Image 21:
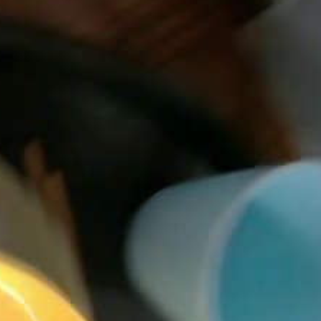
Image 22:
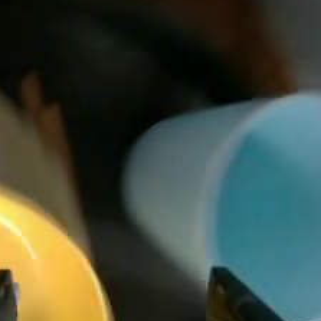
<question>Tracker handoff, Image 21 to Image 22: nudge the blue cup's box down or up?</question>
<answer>up</answer>
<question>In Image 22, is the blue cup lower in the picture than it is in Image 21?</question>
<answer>no</answer>
